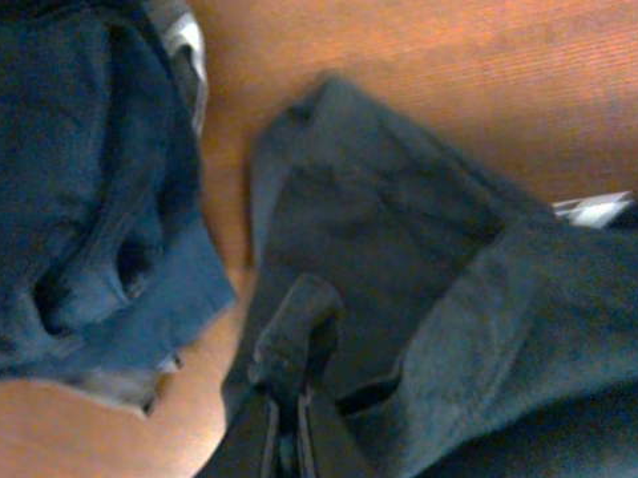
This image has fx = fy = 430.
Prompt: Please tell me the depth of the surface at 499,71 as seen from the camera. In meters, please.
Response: 0.238

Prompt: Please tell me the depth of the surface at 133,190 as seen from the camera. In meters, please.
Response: 0.245

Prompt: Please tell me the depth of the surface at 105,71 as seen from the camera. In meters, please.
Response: 0.240

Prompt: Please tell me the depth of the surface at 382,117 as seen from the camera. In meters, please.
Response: 0.259

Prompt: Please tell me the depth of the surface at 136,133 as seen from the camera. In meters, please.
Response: 0.251

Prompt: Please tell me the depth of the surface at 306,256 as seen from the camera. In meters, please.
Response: 0.273

